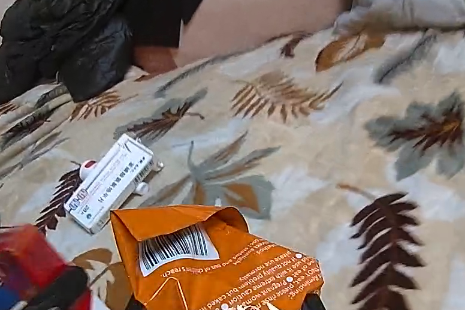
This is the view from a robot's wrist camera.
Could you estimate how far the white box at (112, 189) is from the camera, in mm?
389 mm.
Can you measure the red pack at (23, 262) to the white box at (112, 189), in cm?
20.6 cm.
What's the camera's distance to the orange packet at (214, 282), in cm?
12.2 cm.
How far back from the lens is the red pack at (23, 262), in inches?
7.4 in.
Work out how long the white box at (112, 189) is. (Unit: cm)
11.6 cm.
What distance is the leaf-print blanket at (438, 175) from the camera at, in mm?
294 mm.
